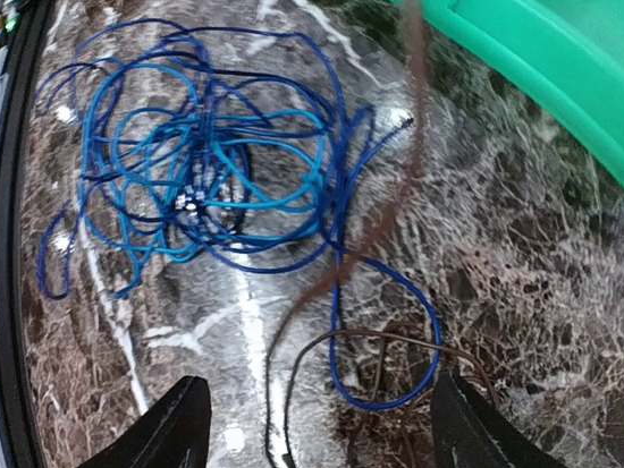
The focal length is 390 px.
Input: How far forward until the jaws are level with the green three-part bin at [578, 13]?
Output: About 0.102 meters.
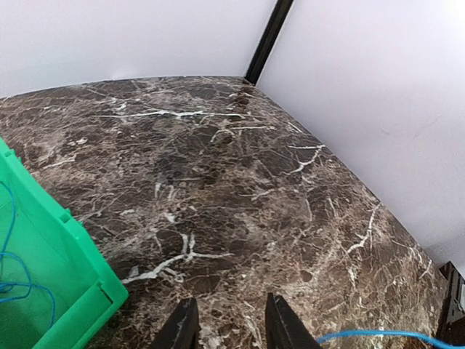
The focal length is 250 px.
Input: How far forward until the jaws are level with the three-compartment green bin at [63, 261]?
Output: About 0.073 meters.
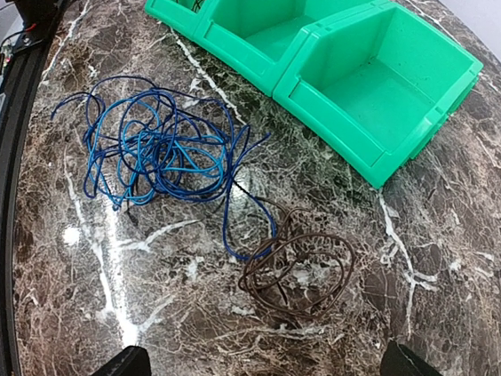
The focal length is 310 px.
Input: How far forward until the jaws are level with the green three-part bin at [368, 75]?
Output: About 0.279 meters.
